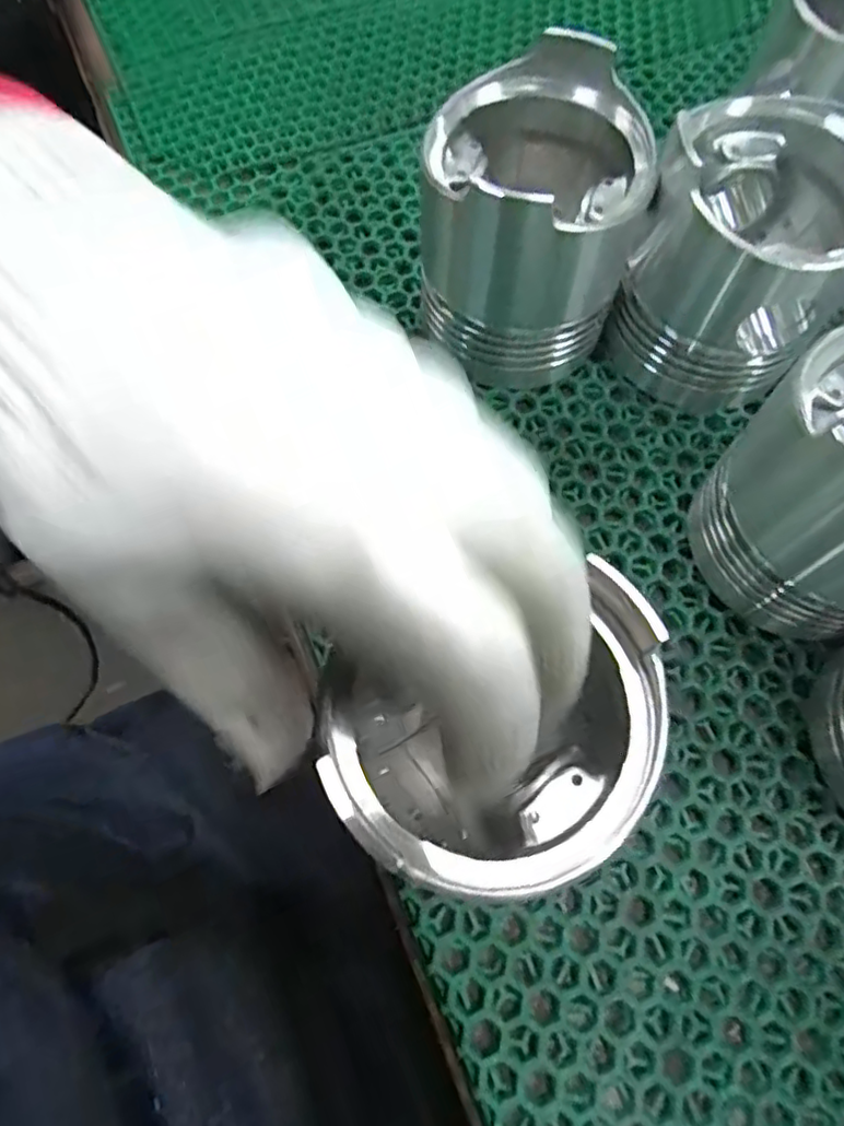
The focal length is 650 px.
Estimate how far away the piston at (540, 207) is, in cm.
26.5
